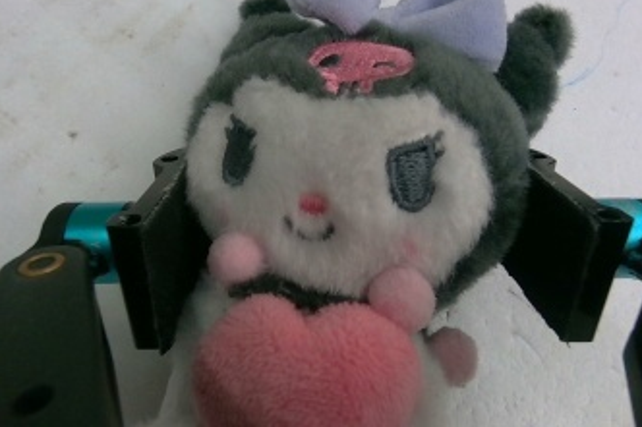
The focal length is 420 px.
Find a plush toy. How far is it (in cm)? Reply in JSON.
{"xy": [374, 107], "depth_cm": 7.0}
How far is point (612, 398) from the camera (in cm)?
11.0
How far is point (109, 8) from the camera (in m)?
0.124
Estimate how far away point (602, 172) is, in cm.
13.5
